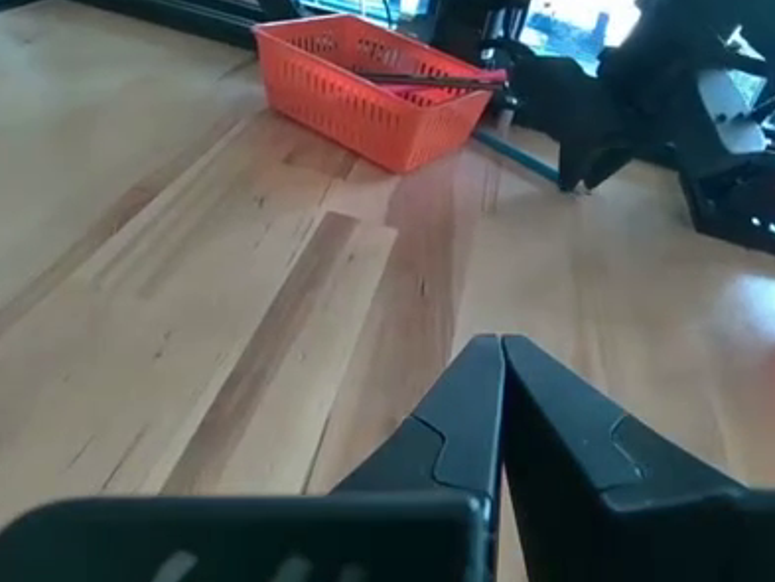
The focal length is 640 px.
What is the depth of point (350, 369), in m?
0.28
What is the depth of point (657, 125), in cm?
42.9
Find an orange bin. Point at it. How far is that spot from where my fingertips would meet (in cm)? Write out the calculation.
Where the fingertips would meet: pixel (507, 359), depth ≈ 10.9 cm
Orange bin: pixel (405, 125), depth ≈ 41.5 cm
Ahead = object depth − fingertip depth = 41.5 − 10.9 = 30.6 cm
Right of the fingertips ≈ -3.7 cm
Down from the fingertips ≈ -9.9 cm
Straight-line distance = √(ahead² + right² + down²) = √(30.6² + (-3.7)² + (-9.9)²) = 32.4 cm
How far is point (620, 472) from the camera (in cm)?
6.2
